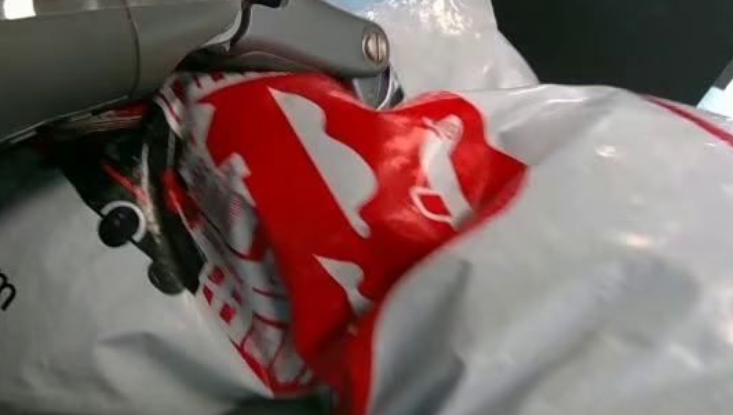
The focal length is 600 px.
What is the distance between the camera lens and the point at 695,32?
268 mm

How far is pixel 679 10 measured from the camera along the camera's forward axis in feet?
0.873

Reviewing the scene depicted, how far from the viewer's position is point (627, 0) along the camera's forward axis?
27.3 centimetres

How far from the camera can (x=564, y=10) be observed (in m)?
0.285

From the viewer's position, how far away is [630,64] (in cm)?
28.5
